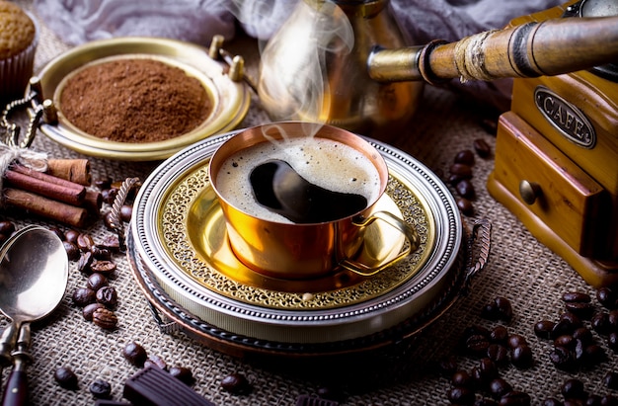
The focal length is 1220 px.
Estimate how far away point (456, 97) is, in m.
0.722
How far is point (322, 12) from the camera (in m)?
0.609
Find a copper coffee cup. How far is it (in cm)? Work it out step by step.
Position in the image: (303, 238)
Opposite edges: (208, 169), (402, 258)
Span in the image = √((402 − 208)² + (258 − 169)²) = 213 px
Physical span ≈ 9.1 cm
Distance = focal length × physical span / span in the image = 1220 × 9.1 / 213 = 52.1 cm
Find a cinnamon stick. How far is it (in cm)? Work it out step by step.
Position in the image: (71, 170)
Opposite edges: (47, 164), (91, 175)
Span in the image = √((91 − 47)² + (175 − 164)²) = 45 px
Physical span ≈ 2.3 cm
Distance = focal length × physical span / span in the image = 1220 × 2.3 / 45 = 62.4 cm
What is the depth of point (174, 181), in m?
0.574
